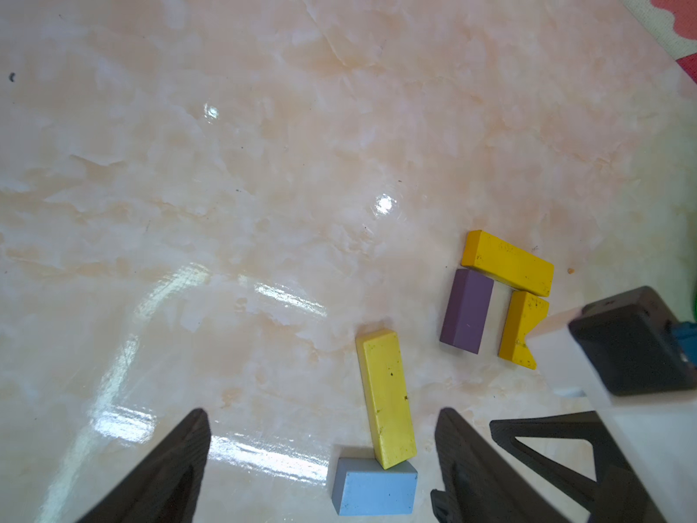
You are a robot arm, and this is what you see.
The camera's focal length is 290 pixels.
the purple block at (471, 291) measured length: 0.060 metres
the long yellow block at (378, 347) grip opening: 0.032 metres
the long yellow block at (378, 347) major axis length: 0.092 metres
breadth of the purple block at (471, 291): 0.032 metres
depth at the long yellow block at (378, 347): 0.212 metres
